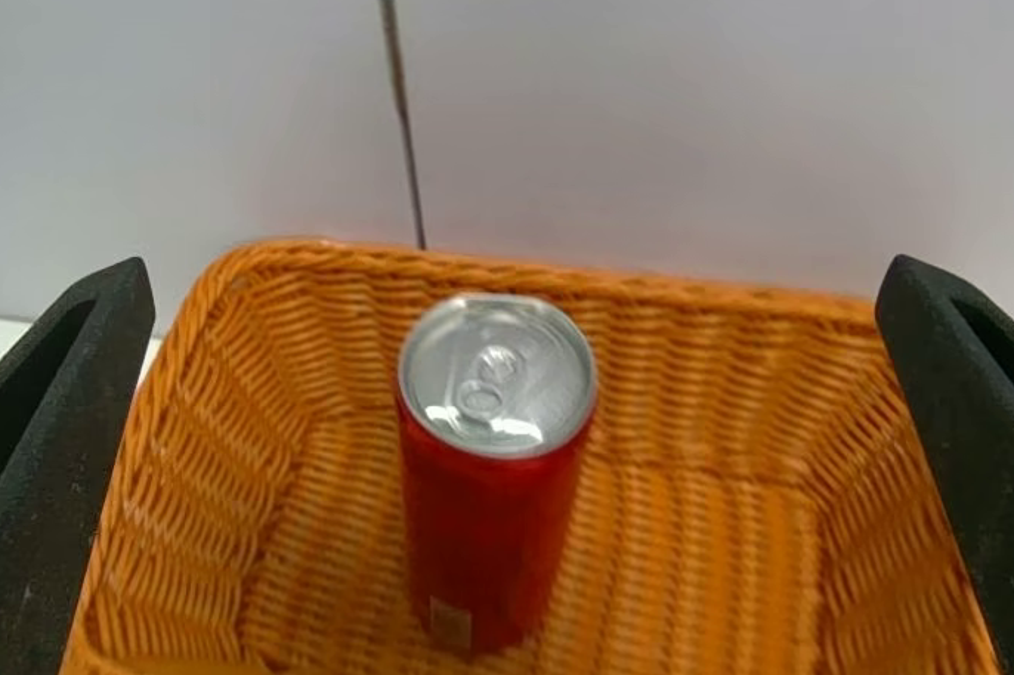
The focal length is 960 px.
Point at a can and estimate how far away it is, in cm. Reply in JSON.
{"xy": [497, 369], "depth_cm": 26.7}
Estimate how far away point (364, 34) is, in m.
0.32
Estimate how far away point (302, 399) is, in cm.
43.6
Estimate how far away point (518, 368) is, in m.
0.27
